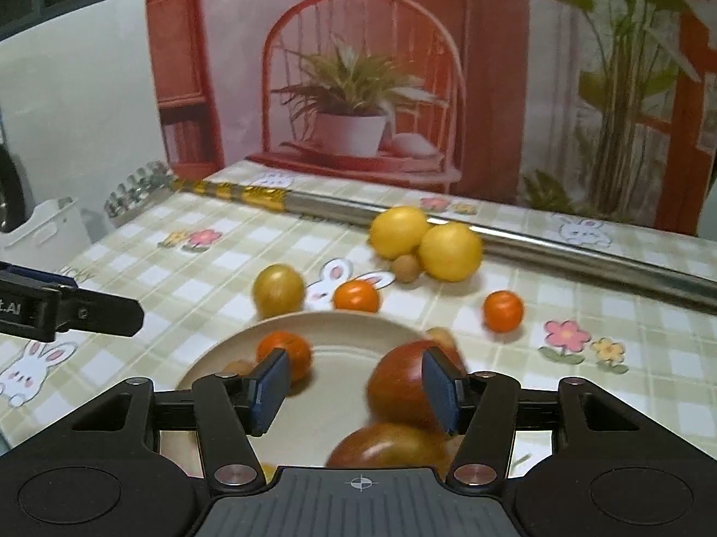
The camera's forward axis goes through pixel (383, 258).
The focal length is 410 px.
Q1. Assuming the axes x right, y down, z forward, what is the location of the large red apple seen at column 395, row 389 in centimetres relative to the camera?
A1. (2.0, 6.9, 21.0)

